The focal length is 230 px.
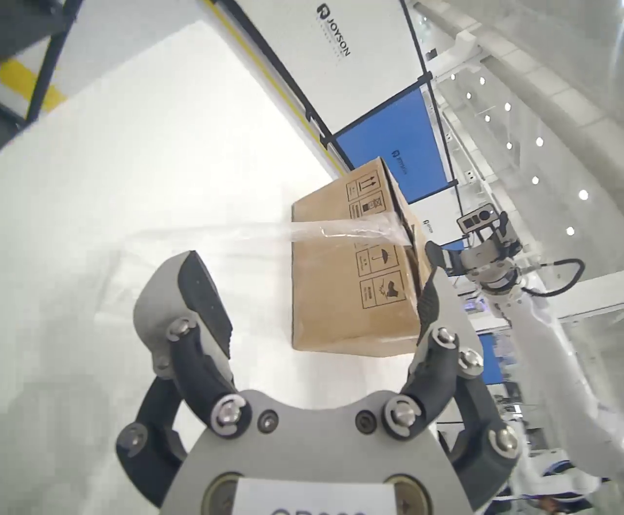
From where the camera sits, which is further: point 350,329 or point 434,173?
point 434,173

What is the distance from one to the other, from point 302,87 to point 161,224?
7.978 feet

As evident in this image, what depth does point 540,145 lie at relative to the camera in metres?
5.433

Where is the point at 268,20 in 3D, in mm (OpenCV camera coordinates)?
(-389, -1819, 1670)

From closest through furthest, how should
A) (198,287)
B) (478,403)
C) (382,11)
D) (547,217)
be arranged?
(478,403) → (198,287) → (382,11) → (547,217)

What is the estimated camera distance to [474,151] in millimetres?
6056

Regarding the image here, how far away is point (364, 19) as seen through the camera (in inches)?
65.52

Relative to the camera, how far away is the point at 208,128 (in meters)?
0.289

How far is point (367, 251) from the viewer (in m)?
0.277

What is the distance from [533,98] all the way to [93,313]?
26.575 ft

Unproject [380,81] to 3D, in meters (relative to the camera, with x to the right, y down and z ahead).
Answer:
(0.550, -1.591, 2.042)

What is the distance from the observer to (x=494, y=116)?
587.7 centimetres

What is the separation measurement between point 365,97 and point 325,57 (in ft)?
1.654

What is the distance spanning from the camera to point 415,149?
263.3cm

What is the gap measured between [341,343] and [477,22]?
7710 mm

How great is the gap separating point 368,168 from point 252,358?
0.281 m

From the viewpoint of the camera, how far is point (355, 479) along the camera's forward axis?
1.86 inches

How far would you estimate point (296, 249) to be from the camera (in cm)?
35.0

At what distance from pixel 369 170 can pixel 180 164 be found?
23.2 centimetres

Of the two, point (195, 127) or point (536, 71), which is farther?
point (536, 71)

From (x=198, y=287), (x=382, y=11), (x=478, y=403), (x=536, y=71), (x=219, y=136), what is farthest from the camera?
(x=536, y=71)

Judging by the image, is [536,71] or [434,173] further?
[536,71]

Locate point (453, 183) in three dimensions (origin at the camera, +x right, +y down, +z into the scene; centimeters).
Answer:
(177.9, -98.7, 303.2)
